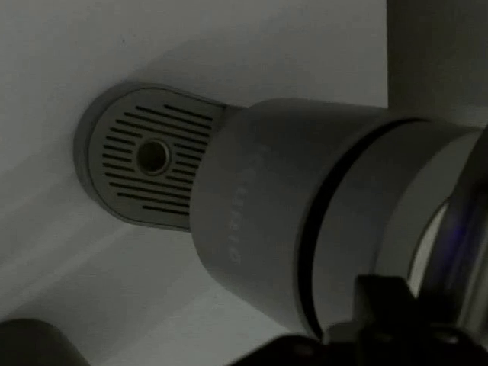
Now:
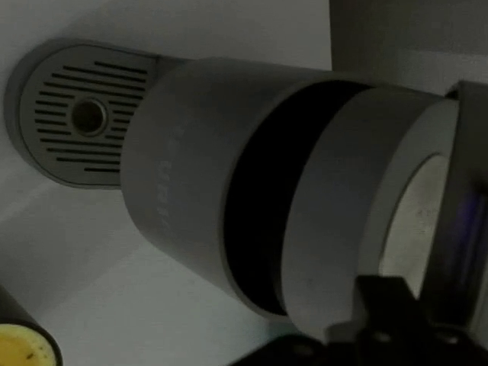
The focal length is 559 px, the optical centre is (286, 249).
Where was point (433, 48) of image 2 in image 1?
out of view
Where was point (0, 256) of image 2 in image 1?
[64, 305]
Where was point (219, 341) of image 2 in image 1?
out of view
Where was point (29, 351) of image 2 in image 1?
out of view
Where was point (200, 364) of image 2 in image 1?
out of view
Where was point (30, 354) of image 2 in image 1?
out of view
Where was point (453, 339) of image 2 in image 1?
on the gripper
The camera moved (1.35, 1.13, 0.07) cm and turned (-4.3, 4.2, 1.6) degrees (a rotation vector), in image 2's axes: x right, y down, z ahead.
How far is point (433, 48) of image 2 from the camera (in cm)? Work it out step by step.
In image 1: out of view, so can't triangulate
Depth by eye ≈ 72.1 cm
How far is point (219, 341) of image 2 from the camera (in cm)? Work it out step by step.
In image 1: out of view, so can't triangulate
Depth by eye ≈ 61.7 cm
